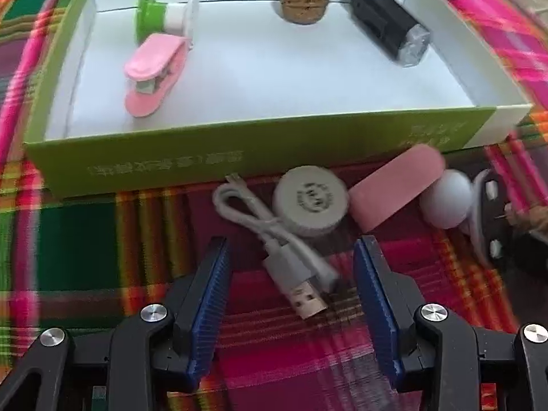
### Mirror the photo across its vertical centre line. From the pink eraser-shaped block at pixel (392, 192), which way is the pink stapler now, right or left?
Right.

### Of the pink eraser-shaped block at pixel (392, 192) or the green-and-white spool, which one would someone be wrong to call the one on the left in this photo?
The pink eraser-shaped block.

### Is the strip of image to the left of the green-and-white spool wider than the strip to its right?
No.

### In the camera image, which one lacks the other on its right side: the pink stapler or the round grey tape measure?
The round grey tape measure.

